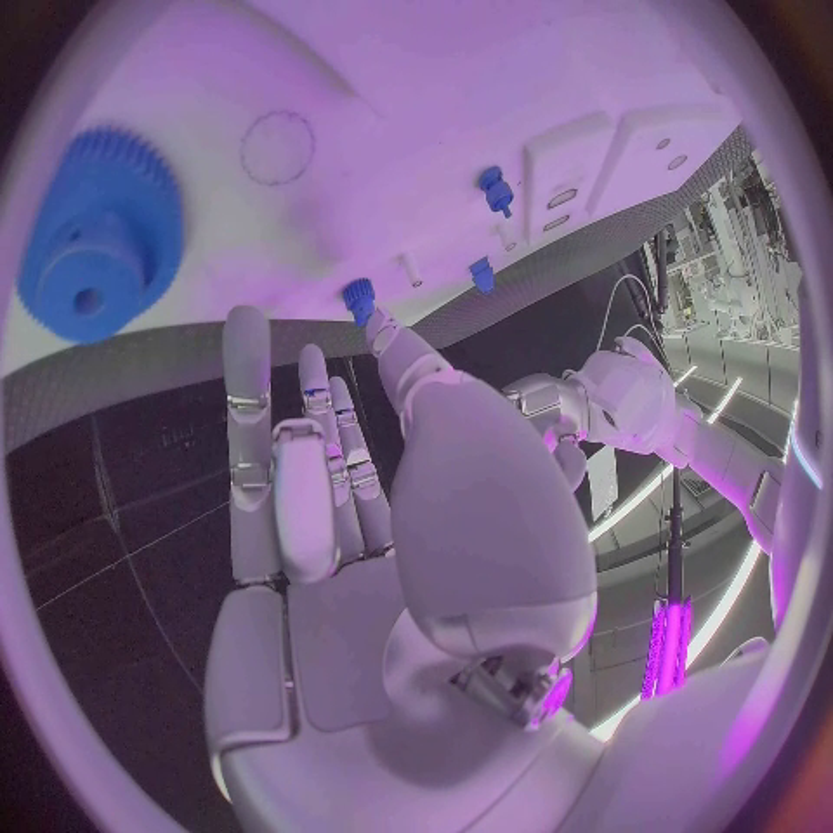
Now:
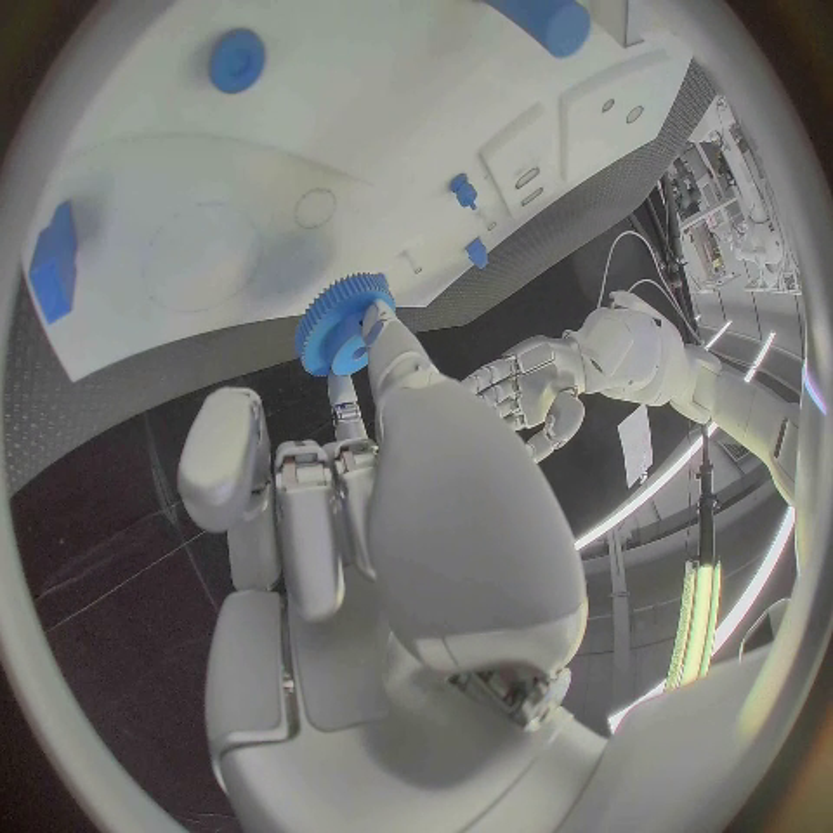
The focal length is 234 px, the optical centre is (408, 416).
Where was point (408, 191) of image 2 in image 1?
[428, 167]
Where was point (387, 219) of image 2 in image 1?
[390, 201]
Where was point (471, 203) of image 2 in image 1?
[504, 208]
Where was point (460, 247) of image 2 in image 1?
[466, 264]
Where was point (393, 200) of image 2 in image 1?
[404, 173]
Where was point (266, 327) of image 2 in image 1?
[205, 331]
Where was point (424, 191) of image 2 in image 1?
[447, 175]
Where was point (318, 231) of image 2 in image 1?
[284, 193]
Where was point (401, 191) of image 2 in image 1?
[419, 163]
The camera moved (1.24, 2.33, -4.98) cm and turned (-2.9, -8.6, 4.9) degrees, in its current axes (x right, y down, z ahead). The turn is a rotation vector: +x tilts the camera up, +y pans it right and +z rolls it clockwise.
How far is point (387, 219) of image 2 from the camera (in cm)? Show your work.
Match in image 1: (390, 201)
Lens distortion: too large to triangulate
Depth by eye ≈ 13.9 cm
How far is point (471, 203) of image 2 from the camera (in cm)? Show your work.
Match in image 1: (504, 208)
Lens distortion: too large to triangulate
Depth by eye ≈ 13.2 cm
